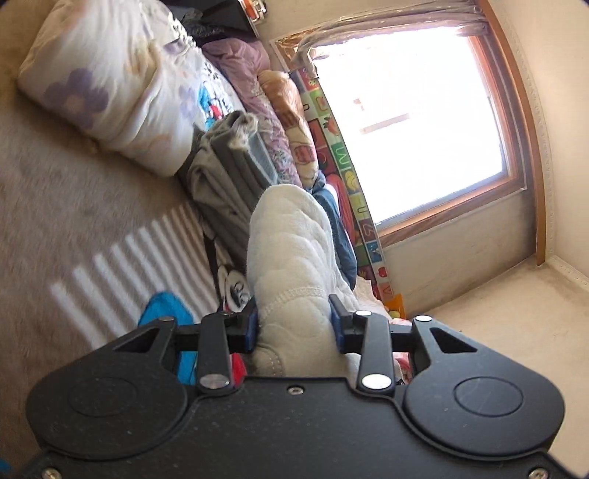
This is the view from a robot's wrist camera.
Report the depth value at point (412, 25). No need to be exact. Don't use digits.

One hundred seventeen centimetres

Which is closer to where the photo was taken from, point (220, 116) or the bunched white quilted garment at (290, 254)?

The bunched white quilted garment at (290, 254)

Now determine: the Mickey Mouse blanket at (235, 291) or the floral pillow at (110, 81), which is farther from the camera?

The Mickey Mouse blanket

Depth estimate for point (97, 110), please. No need to be exact. Don't use digits.

Sixteen centimetres

From this vantage point, how far off is point (88, 116)? No need to be exact. Don't use digits.

Sixteen centimetres

Looking at this photo, what's the depth of point (518, 301)? No need to be exact. Don't use digits.

One hundred fifty-eight centimetres

